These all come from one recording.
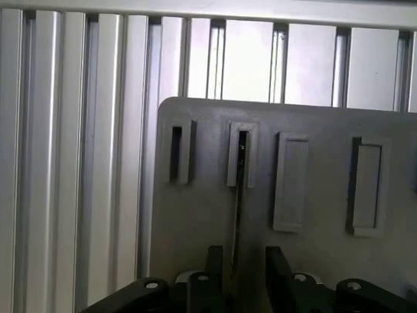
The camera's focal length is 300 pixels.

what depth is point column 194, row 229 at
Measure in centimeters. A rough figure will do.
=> 18
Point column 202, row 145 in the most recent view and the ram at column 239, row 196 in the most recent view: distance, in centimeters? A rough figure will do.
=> 4
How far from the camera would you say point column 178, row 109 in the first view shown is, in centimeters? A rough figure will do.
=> 19
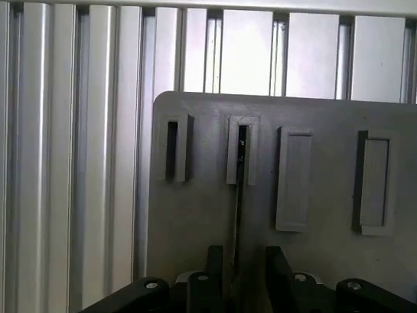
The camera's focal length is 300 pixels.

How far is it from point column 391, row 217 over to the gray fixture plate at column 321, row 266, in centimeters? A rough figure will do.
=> 5
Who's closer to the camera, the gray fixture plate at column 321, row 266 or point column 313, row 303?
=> point column 313, row 303
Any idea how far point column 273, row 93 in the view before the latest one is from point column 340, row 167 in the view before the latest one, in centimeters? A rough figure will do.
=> 6
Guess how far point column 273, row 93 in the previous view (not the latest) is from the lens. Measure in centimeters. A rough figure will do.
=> 19
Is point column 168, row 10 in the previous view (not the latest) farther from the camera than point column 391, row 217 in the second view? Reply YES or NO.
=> YES
